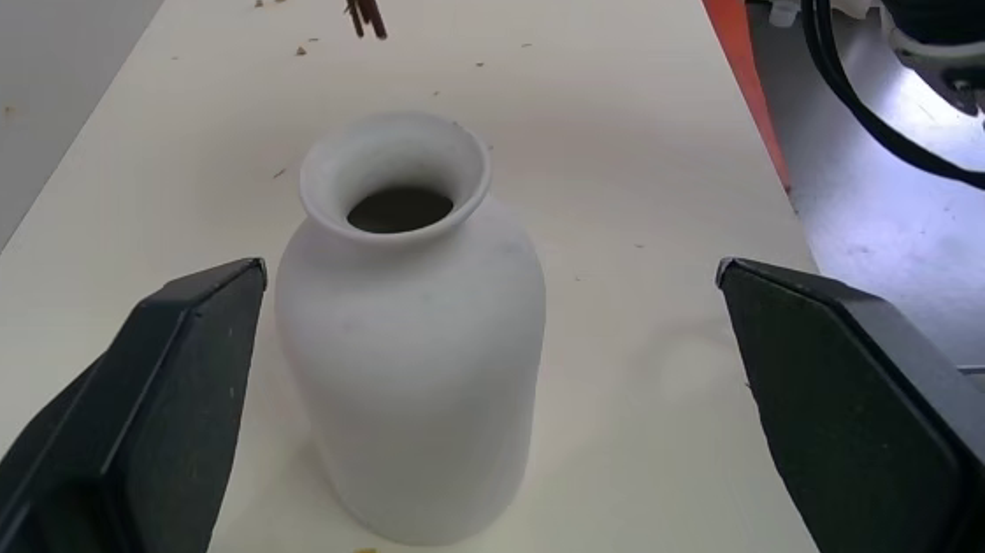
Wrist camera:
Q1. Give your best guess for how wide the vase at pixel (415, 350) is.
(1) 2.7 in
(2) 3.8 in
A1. 1

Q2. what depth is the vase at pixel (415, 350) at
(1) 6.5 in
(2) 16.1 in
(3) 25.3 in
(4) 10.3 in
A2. 1

